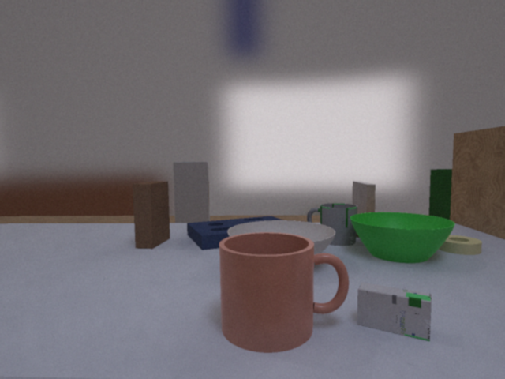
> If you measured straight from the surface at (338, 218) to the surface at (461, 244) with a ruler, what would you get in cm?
21.0
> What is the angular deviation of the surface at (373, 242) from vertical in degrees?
31
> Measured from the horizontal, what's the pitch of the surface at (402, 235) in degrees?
68
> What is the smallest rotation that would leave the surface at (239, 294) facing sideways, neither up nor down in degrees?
0
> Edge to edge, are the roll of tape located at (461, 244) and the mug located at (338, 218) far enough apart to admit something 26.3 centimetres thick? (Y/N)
N
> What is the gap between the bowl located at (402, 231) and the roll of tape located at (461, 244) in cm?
2.7
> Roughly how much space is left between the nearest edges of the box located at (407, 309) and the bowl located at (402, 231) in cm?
17.9
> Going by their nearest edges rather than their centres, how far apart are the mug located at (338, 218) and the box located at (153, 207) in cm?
29.7
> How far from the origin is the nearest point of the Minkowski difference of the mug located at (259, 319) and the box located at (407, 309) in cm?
1.4
